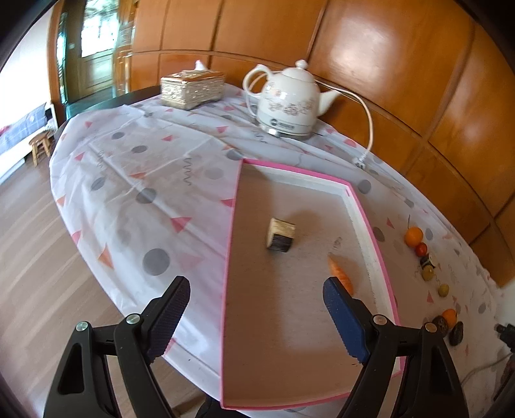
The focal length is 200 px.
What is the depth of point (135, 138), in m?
0.332
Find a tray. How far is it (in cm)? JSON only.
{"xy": [316, 230], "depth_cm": 26.0}
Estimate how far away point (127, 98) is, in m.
0.491
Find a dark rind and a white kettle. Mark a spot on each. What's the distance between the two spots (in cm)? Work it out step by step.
Dark rind: pixel (281, 237), depth ≈ 20.5 cm
White kettle: pixel (291, 100), depth ≈ 36.9 cm
Offset in the image plane ≈ 29.1 cm
Depth offset = 36.9 - 20.5 = 16.4 cm
Straight-line distance = √(offset in the image plane² + depth offset²) = √(29.1² + 16.4²) = 33.4 cm
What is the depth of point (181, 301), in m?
0.096
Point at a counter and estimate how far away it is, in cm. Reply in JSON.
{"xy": [135, 180], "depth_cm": 25.3}
